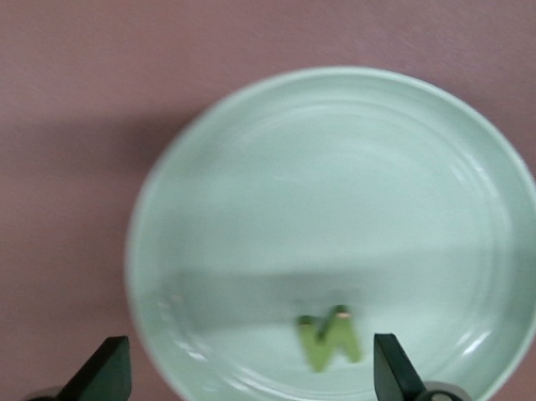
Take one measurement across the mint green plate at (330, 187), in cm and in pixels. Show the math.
Physical size ~ 19.6 cm
Edges: (135, 319), (535, 189)
Size in pixels = sqrt((535 - 135)**2 + (319 - 189)**2) = 421 px
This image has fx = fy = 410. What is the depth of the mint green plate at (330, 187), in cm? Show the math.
Distance from the camera = focal length * physical size / size in pixels = 410 * 19.6 / 421 = 19.1 cm
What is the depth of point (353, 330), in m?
0.219
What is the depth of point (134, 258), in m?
0.194
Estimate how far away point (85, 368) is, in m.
0.123
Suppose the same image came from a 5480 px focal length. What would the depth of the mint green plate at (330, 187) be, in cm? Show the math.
Distance from the camera = focal length * physical size / size in pixels = 5480 * 19.6 / 421 = 255.1 cm
